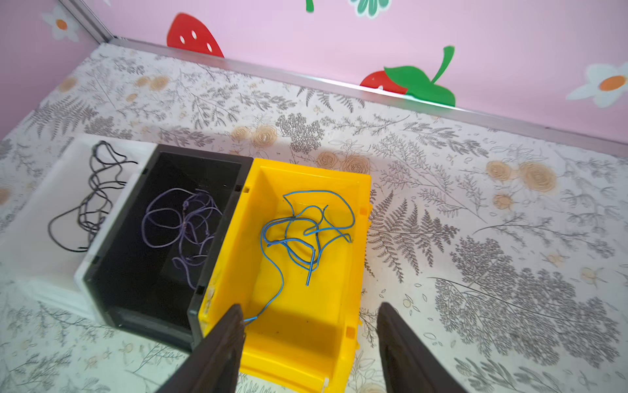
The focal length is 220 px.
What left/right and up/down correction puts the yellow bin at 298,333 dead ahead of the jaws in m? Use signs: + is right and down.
[-0.010, 0.137]
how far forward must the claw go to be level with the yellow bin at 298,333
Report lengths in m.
0.079
